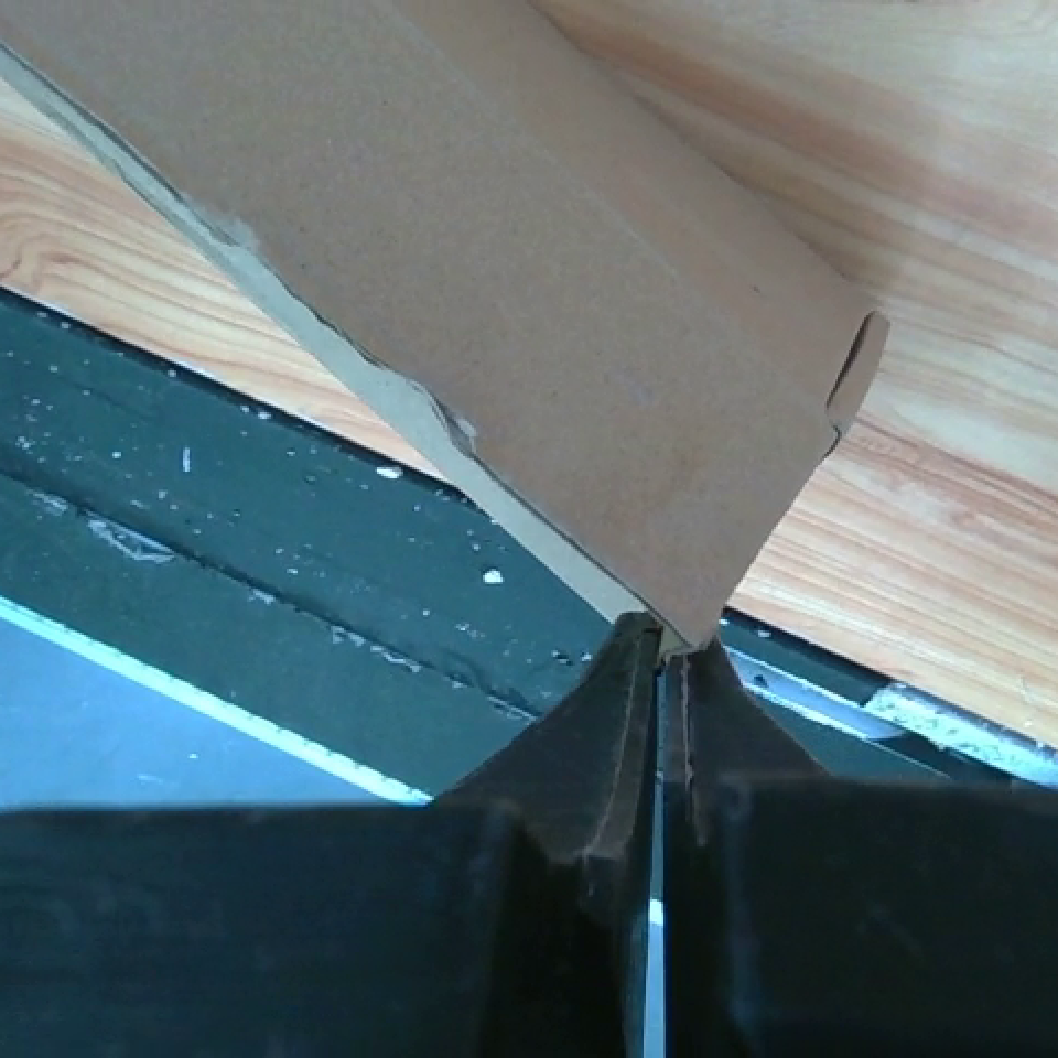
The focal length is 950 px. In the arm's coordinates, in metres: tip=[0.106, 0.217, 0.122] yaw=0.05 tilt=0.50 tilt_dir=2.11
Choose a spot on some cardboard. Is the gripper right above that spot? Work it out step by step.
Cardboard: at (560, 298)
Where the gripper would land: (746, 417)
Error right in the picture ≈ -0.007 m
Error up in the picture ≈ 0.052 m
Picture right, in the arm's axes = (cos(yaw), sin(yaw)) = (cos(0.05), sin(0.05)) = (0.999, 0.050)
Picture up, in the arm's axes = (-sin(yaw), cos(yaw)) = (-0.050, 0.999)
Move = error right · picture right + error up · picture up = -0.007 · (0.999, 0.050) + 0.052 · (-0.050, 0.999) = (-0.010, 0.052) m
New position = tip + move = (0.106, 0.217) + (-0.010, 0.052) = (0.096, 0.269) m
Length of the move = √((-0.010)² + 0.052²) = 0.053 m
Lined up (within 0.02 m)? 0.053 ≥ 0.02, so no
